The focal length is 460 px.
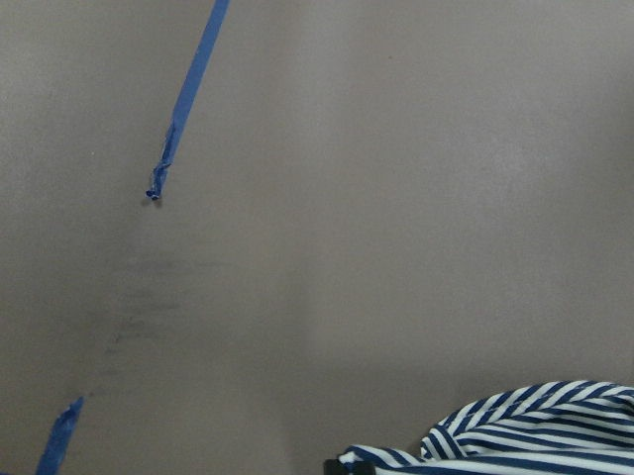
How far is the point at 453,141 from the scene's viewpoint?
0.959ft

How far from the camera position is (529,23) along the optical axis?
335 millimetres

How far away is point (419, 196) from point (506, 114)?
3.51 inches

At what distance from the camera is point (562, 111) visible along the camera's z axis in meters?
0.31

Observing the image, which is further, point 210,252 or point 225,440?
point 210,252

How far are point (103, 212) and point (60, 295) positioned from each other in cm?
5.0

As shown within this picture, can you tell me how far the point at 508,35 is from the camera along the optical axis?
0.33 meters

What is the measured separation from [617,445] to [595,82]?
0.772ft

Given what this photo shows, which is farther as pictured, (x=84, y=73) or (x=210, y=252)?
(x=84, y=73)

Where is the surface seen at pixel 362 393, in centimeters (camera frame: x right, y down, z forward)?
(2.2, 7.7, 23.1)

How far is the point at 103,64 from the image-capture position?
0.29 m

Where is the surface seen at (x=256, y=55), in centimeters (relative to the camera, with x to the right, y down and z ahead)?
(-4.1, -12.3, 30.6)

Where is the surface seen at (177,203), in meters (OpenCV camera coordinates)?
(-0.080, -0.021, 0.263)

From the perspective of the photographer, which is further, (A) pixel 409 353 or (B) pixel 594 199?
(B) pixel 594 199

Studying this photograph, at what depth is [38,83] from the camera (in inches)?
11.30

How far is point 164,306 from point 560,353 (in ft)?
0.69

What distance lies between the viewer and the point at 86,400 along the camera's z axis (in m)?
0.22

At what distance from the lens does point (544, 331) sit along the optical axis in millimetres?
250

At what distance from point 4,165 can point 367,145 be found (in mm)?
213

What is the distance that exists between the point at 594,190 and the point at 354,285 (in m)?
0.17

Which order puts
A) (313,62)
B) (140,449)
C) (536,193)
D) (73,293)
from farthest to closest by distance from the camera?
(313,62), (536,193), (73,293), (140,449)

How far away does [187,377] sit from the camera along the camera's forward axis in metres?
0.23

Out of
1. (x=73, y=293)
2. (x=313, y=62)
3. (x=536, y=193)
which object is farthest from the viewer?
(x=313, y=62)
